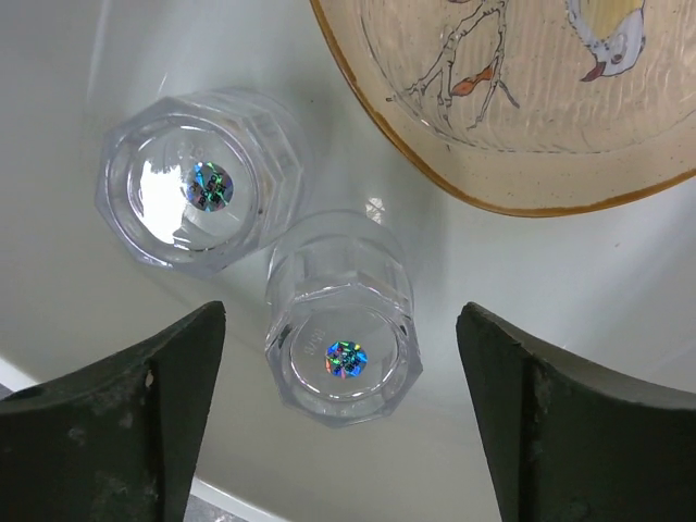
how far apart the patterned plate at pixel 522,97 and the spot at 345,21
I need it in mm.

74 millimetres.

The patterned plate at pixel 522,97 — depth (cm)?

16.4 centimetres.

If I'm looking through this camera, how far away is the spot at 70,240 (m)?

0.145 metres.

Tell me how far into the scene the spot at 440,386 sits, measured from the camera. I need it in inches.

8.4 inches.

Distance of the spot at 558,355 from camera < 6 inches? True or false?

True.

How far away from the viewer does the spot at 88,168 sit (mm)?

153 millimetres.

